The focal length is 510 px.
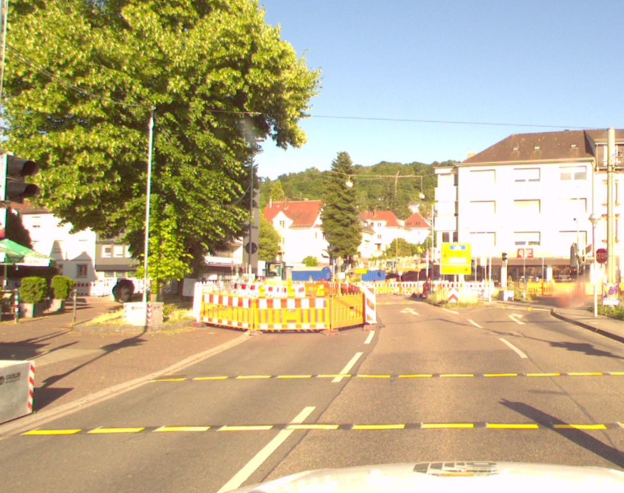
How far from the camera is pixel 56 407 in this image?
7367 mm

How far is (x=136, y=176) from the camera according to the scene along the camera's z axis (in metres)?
17.3

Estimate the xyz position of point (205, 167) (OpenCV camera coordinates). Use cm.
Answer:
(-320, -257, 1859)

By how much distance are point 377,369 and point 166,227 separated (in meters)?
11.2

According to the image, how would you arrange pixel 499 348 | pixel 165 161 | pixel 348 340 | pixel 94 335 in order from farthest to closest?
1. pixel 165 161
2. pixel 94 335
3. pixel 348 340
4. pixel 499 348

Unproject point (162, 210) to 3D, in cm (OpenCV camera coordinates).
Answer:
(-430, -108, 1778)

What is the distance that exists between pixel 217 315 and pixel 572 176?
36.3 m

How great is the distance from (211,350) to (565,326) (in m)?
10.1

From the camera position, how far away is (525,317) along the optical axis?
17.8 meters

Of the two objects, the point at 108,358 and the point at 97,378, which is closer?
the point at 97,378

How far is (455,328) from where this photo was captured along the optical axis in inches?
582

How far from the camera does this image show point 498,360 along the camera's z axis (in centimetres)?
864

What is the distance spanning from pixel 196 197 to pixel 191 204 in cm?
32

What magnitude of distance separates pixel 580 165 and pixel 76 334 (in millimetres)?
41567

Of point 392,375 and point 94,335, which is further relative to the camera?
point 94,335

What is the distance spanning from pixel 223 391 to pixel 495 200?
1687 inches

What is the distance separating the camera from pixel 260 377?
8.40m

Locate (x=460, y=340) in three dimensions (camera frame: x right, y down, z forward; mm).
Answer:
(3589, 2239, 11731)

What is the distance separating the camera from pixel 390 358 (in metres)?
9.61

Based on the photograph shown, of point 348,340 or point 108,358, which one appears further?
point 348,340

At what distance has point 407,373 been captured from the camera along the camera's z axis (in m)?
7.98

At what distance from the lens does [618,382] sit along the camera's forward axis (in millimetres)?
6438

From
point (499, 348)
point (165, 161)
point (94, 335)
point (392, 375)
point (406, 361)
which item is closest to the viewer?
point (392, 375)
